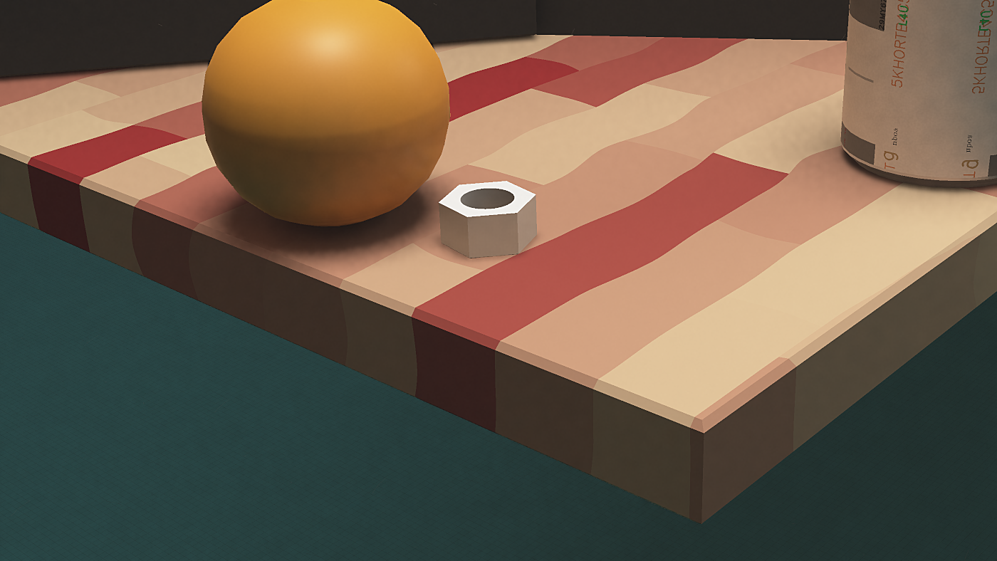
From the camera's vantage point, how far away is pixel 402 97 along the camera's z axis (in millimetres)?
428

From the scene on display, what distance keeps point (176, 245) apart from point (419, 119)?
101mm

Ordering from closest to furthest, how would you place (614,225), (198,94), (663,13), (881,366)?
(881,366), (614,225), (198,94), (663,13)

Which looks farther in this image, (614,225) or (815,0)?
(815,0)

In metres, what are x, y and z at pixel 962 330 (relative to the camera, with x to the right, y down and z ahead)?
(0.642, 0.069, 2.023)

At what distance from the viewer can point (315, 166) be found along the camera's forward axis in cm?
42.4

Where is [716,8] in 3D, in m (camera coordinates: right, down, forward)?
(0.093, -0.116, 0.624)

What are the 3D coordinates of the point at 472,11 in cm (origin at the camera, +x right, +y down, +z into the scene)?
(-1.1, -11.5, 62.8)

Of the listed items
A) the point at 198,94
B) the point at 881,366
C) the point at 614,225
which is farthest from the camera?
the point at 198,94

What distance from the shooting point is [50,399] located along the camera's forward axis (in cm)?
194.9

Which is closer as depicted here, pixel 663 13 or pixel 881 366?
pixel 881 366

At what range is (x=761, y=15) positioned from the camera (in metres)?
0.62

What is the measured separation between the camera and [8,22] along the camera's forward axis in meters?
0.60

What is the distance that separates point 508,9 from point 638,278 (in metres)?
0.24

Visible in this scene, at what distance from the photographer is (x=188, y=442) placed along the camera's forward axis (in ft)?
6.03

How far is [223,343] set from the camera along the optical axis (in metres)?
2.08

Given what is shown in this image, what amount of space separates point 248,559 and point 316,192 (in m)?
1.25

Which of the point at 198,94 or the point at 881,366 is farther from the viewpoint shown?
the point at 198,94

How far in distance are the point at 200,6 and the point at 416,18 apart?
0.298 feet

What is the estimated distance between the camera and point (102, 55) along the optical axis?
614 mm

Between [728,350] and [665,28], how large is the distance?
0.28 metres

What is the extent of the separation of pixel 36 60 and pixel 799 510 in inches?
48.22

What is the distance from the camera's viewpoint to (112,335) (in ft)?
6.92
